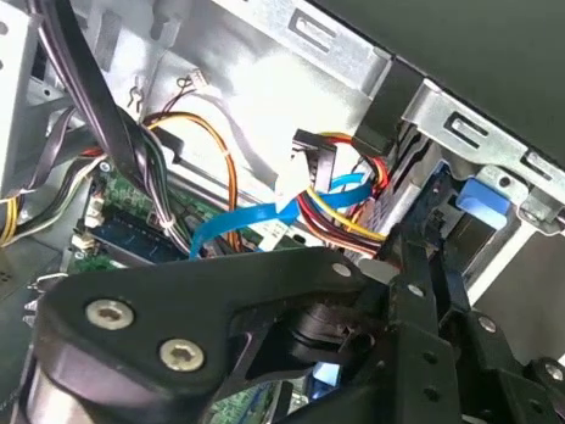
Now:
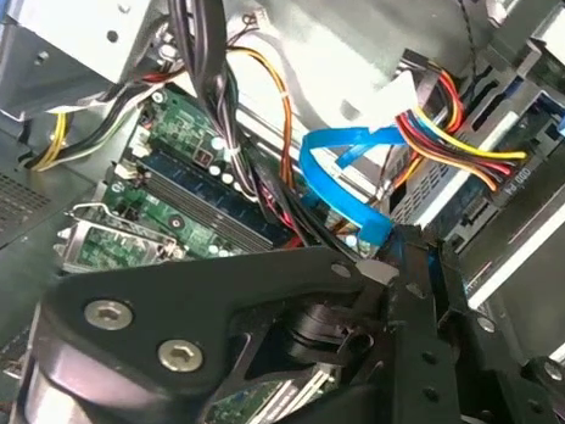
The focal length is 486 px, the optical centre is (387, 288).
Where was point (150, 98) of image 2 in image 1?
[97, 168]
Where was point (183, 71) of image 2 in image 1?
hidden
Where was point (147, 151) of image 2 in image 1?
[99, 221]
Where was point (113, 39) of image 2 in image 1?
out of view
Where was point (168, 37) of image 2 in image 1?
hidden
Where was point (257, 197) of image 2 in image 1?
hidden
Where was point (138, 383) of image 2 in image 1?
on the gripper
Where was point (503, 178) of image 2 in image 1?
hidden
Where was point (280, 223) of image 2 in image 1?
hidden
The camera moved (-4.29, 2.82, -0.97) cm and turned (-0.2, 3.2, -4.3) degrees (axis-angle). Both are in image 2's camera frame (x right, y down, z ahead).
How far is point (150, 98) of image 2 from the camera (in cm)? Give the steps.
In image 1: (97, 168)
Lens distortion: small
With the camera's turn undone = (97, 168) rotated by (0.2, -3.2, 4.3) degrees = (69, 139)
Disparity in x = 69 - 150 = -81 px
Pixels from centre = 69 - 387 = -318 px
Depth = (focal length · move right - pixels from centre · move ahead) / disparity = (486 · (-4.29) - (-318) · (-0.97)) / (-81) = (-2084.94 - 308.46) / (-81) = -2393.4 / (-81) = 29.5 cm
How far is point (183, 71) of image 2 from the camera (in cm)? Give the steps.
In image 1: hidden, so can't triangulate
Estimated depth ≈ 26.8 cm
